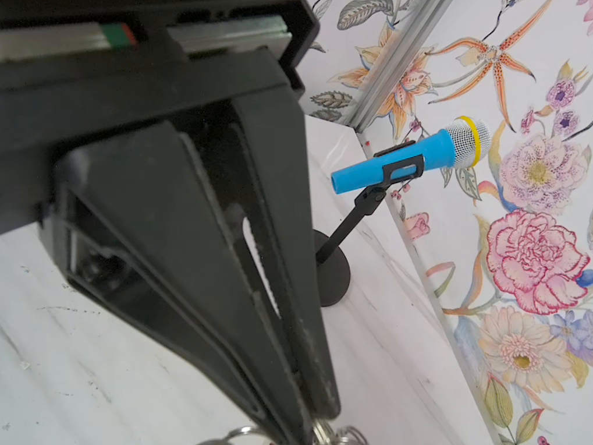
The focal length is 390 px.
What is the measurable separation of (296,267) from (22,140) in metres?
0.056

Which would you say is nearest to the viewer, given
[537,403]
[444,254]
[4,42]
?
[4,42]

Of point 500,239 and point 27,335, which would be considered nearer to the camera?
point 27,335

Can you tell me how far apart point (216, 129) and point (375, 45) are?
75.8cm

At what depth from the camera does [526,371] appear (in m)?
0.529

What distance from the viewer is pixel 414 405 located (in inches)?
19.11

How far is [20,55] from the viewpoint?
72mm

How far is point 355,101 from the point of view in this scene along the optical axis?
0.860 m

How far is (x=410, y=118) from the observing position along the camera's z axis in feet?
2.530

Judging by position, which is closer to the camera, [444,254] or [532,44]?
[532,44]

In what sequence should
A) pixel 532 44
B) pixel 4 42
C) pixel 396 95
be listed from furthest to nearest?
pixel 396 95 → pixel 532 44 → pixel 4 42

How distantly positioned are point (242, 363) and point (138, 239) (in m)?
0.033

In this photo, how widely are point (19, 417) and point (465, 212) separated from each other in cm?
62.1

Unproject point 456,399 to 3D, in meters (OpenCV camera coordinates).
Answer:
(0.231, 0.237, 0.523)

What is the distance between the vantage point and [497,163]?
1.971ft

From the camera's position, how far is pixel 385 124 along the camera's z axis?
831mm

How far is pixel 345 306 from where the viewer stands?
0.536 m

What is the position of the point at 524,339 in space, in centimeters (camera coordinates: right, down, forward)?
(33.8, 16.2, 53.6)

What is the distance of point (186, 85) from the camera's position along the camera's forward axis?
0.086 m

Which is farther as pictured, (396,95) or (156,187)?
(396,95)

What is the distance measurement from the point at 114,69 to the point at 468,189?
2.140 ft

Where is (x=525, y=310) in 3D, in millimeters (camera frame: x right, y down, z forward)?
(340, 122, 539)
